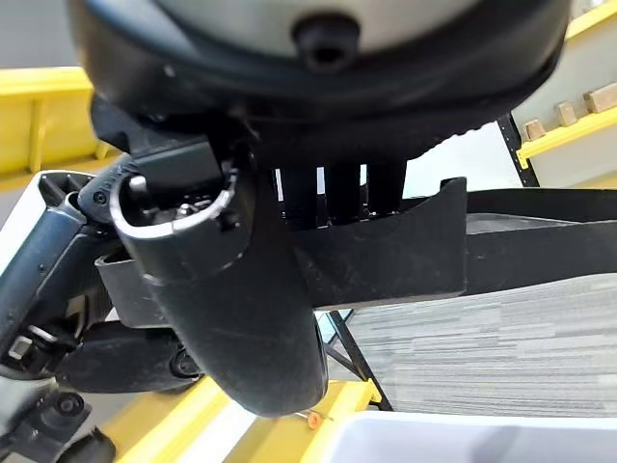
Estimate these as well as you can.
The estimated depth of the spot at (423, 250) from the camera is 3 inches.
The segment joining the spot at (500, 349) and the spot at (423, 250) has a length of 47 inches.
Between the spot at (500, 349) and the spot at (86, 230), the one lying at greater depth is the spot at (500, 349).
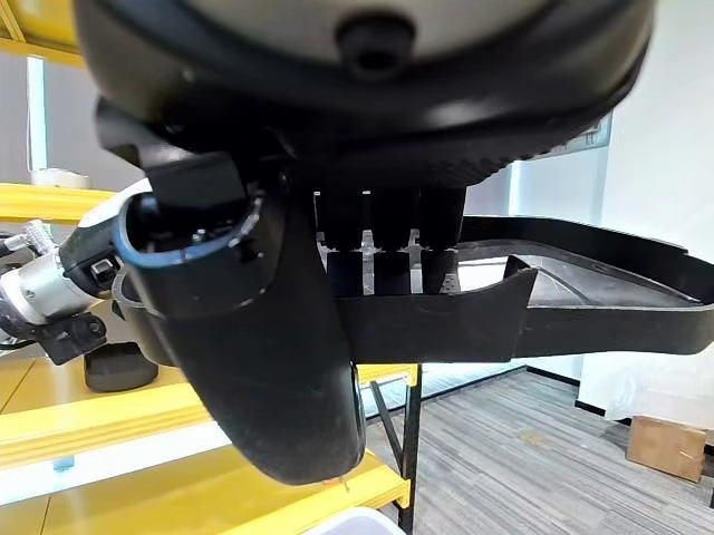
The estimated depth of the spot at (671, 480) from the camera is 47 inches.
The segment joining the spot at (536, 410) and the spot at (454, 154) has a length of 77 inches.
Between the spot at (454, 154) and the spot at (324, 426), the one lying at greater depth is the spot at (324, 426).
